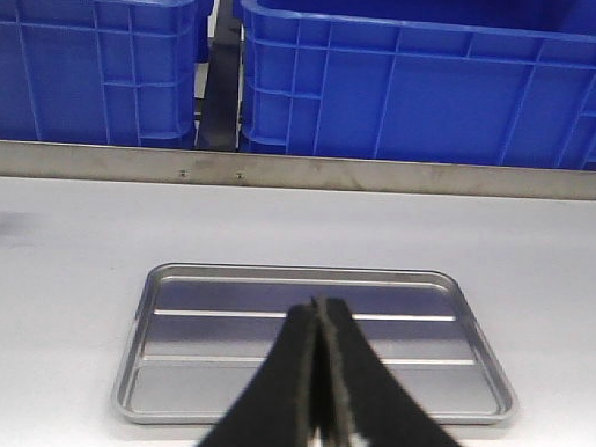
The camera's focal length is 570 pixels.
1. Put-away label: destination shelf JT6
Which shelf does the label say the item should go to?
Shelf JT6
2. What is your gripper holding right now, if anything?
Nothing
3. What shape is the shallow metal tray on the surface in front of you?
It is rectangular with rounded corners.
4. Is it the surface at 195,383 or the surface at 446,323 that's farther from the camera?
the surface at 446,323
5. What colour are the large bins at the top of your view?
Blue
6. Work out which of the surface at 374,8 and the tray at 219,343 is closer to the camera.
the tray at 219,343
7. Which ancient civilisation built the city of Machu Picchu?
The Inca
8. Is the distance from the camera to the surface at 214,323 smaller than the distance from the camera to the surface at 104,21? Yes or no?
yes
